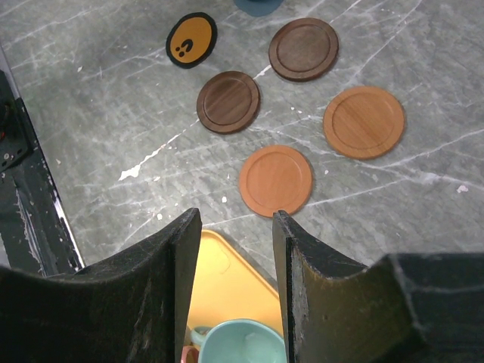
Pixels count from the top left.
Hey, are your fingertips off to the right of the orange coaster seen at (276, 174)?
A) Yes
B) No
B
Considering the location of the teal cup seen at (240, 340), what displacement along the camera's left/right, up/down and forward/back would the orange coaster seen at (276, 174) need to reach it?
A) left 43 mm / down 183 mm / back 39 mm
B) right 43 mm / up 183 mm / back 39 mm
C) right 43 mm / down 183 mm / back 39 mm
D) left 43 mm / up 183 mm / back 39 mm
A
Imagine someone sliding the teal cup over to the brown coaster seen at (364, 121). Right or left, in the image?
A) left
B) right
B
Which way does the teal cup have to go in the picture to reach the brown coaster seen at (364, 121)? Up or down?
A) up
B) down
A
